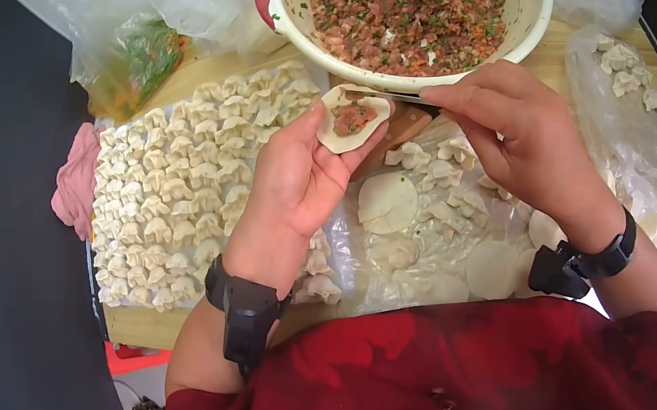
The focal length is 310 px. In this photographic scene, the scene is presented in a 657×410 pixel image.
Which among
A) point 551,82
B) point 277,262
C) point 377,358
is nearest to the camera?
point 377,358

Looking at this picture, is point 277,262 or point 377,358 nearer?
point 377,358

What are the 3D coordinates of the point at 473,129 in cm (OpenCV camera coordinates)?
(9.9, -5.3, 19.1)

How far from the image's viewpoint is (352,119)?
0.830ft

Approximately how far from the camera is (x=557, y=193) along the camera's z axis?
15.7cm

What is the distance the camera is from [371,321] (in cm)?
24.4

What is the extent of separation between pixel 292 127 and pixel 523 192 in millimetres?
179

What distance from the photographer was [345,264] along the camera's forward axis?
0.323 metres

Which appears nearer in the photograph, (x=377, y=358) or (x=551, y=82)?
(x=377, y=358)

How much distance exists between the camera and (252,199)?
229 millimetres

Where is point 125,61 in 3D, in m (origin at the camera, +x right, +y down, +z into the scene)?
(-0.363, -0.237, 0.400)

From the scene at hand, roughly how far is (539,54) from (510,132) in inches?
11.49

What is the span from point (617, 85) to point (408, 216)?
380 mm

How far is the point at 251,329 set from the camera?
18.8 cm

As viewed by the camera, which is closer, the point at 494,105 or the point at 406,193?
the point at 494,105

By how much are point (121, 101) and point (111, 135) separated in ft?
0.235

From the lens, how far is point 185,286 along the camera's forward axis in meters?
0.352

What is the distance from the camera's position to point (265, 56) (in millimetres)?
411

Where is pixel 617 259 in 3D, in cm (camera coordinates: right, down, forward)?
(22.4, 4.6, 15.8)

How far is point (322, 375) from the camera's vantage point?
0.202 metres

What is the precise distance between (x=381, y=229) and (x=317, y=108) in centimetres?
15.4

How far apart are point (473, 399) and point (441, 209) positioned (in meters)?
0.195

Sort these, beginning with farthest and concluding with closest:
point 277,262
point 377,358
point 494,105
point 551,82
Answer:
point 551,82
point 277,262
point 377,358
point 494,105
